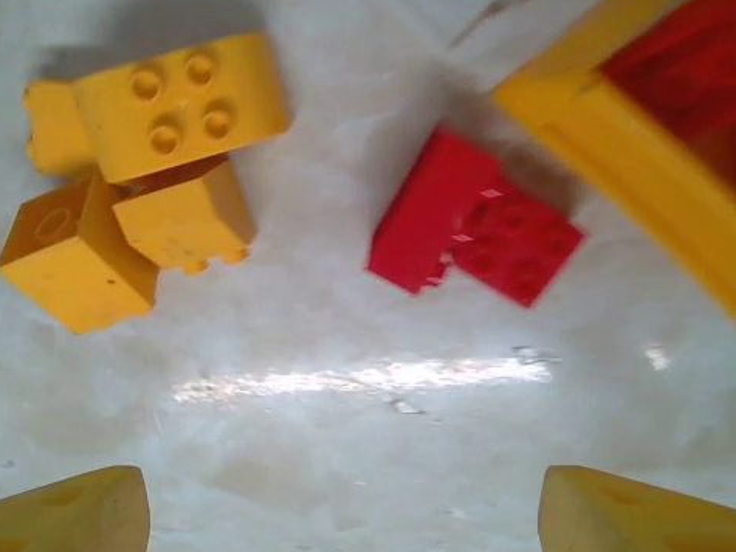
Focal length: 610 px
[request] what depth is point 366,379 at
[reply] approximately 23.8 centimetres
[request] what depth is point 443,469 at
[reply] approximately 25.0 centimetres
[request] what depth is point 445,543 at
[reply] approximately 26.4 centimetres
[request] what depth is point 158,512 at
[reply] approximately 26.8 centimetres
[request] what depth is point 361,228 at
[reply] approximately 21.7 centimetres
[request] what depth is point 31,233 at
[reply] approximately 18.7 centimetres
